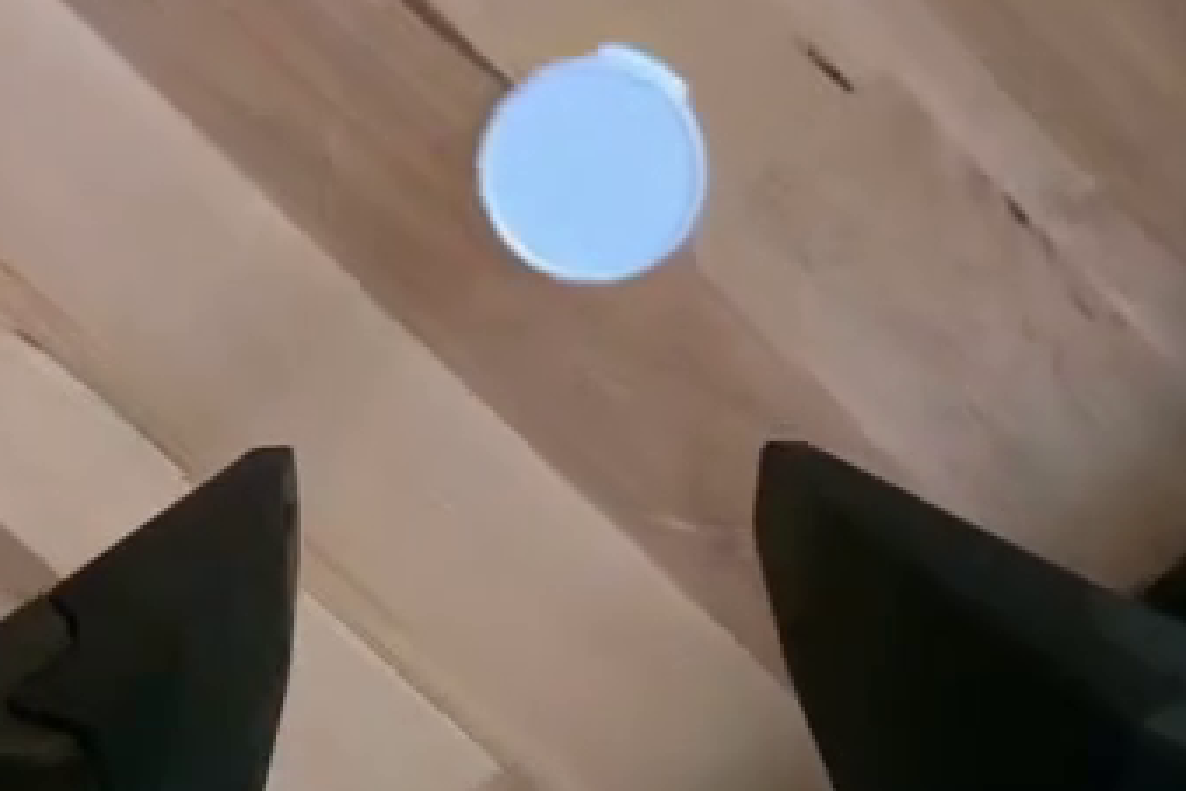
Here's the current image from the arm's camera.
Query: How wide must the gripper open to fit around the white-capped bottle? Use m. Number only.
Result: 0.026
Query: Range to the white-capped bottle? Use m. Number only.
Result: 0.133
